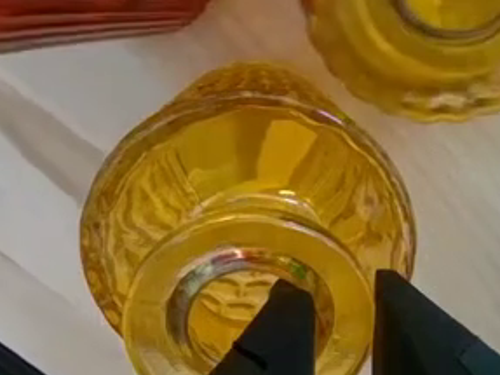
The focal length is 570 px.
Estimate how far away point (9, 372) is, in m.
0.321
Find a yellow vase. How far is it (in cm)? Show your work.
Location: (250, 196)
Endpoints: (126, 345), (379, 150)
Apparent size = √((379 − 126)² + (345 − 150)²) = 319 px
Physical size ≈ 6.1 cm
Depth = focal length × physical size / apparent size = 570 × 6.1 / 319 = 10.9 cm
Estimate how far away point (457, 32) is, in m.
0.145
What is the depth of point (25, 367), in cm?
32.0
